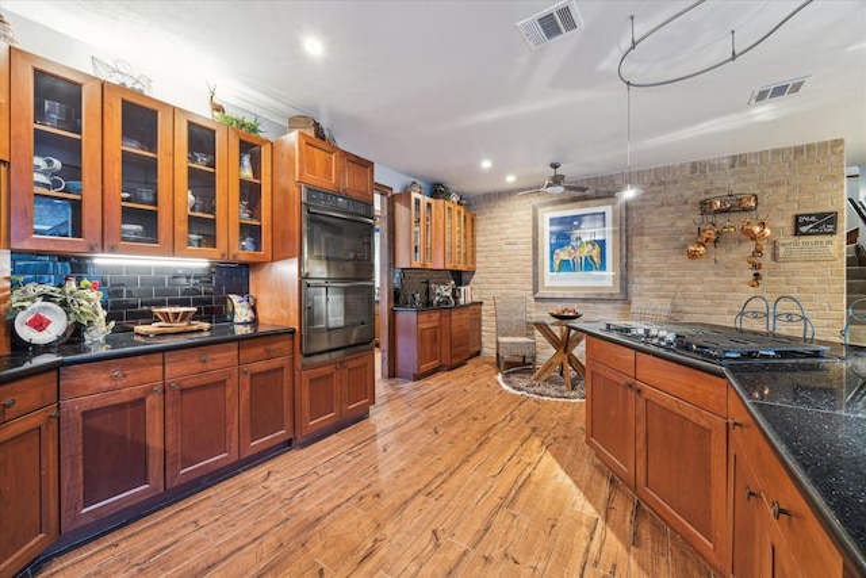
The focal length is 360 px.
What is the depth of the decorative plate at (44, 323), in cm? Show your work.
Endpoints: (13, 323), (68, 323)
Real size ≈ 27.8 cm
Size in the image = 68 − 13 = 55 px
Depth = focal length × real size / size in the image = 360 × 27.8 / 55 = 182.0 cm
